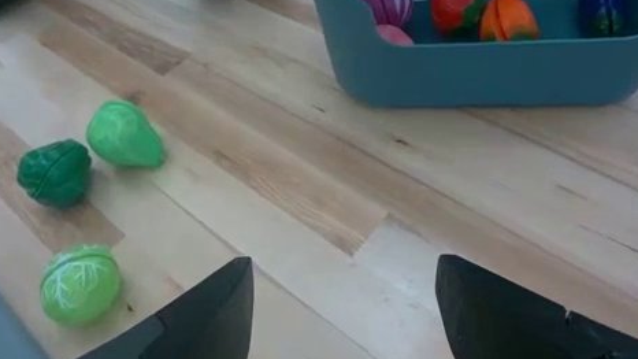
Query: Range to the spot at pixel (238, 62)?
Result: 0.432 meters
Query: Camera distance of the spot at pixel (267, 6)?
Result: 0.481 meters
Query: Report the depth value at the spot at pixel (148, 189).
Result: 0.352 meters
